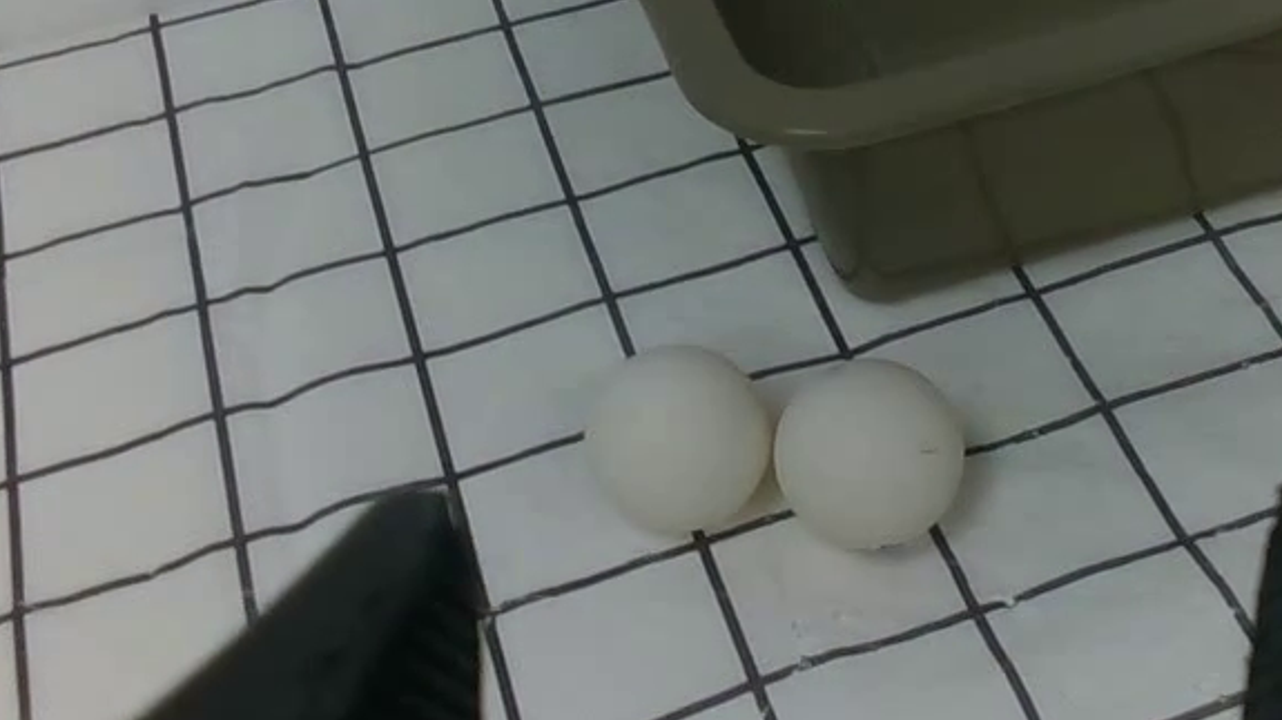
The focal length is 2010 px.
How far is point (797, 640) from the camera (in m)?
0.42
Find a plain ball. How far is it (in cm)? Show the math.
Pixel: (872, 444)
Opposite edges: (793, 512), (946, 403)
Size in pixels = √((946 − 793)² + (512 − 403)²) = 188 px
Real size ≈ 4.0 cm
Depth = focal length × real size / size in pixels = 2010 × 4.0 / 188 = 42.8 cm
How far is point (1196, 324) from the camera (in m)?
0.48
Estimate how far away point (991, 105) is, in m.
0.41
